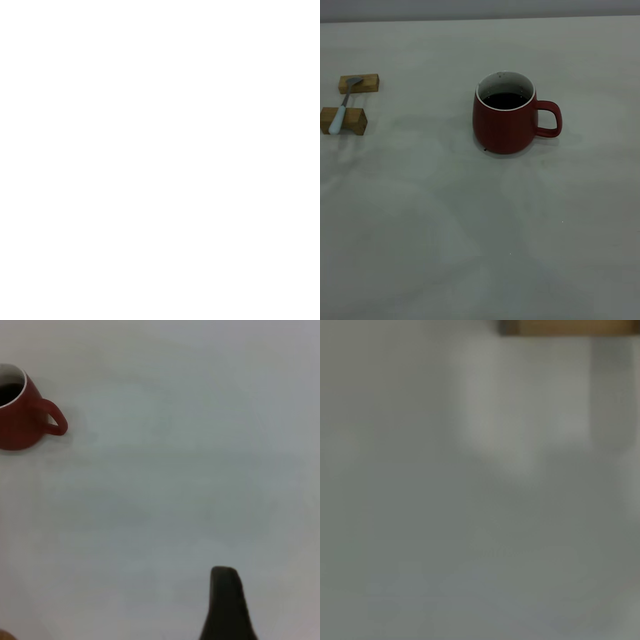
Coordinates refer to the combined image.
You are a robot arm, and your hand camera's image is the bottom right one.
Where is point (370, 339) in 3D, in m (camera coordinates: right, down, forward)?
(-0.031, -0.040, 0.273)

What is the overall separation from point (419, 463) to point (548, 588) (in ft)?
0.18

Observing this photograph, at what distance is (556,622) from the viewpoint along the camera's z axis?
0.935 ft

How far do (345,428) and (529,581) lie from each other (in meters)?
0.07

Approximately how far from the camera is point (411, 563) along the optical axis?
278 millimetres

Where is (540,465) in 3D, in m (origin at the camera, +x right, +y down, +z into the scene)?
(0.018, -0.004, 0.281)

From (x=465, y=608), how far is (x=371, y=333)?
85mm

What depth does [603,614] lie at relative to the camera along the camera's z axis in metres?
0.29

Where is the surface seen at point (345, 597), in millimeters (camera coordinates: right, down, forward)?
(-40, 35, 277)

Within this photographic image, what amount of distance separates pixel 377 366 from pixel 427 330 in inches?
0.70

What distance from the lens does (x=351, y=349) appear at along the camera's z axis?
0.893 feet

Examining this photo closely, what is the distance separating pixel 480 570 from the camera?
0.28 meters

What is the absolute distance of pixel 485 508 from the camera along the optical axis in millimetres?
280

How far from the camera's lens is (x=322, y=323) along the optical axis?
0.888 ft

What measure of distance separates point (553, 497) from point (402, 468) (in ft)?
0.15

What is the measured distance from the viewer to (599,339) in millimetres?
281

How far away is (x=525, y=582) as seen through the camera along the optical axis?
0.28 meters

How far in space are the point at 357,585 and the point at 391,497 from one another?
0.03m
